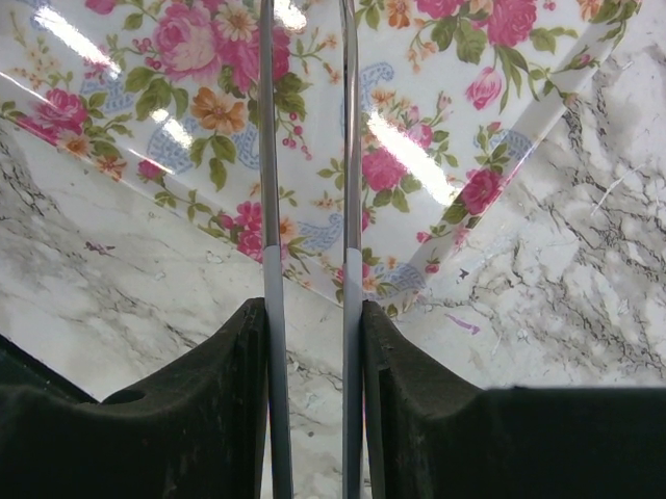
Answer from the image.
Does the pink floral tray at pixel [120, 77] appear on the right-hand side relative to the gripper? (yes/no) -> No
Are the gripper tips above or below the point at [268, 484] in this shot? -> Above
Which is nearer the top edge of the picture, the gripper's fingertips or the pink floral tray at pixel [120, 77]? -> The pink floral tray at pixel [120, 77]
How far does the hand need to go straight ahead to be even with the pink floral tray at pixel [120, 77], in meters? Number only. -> 0.109
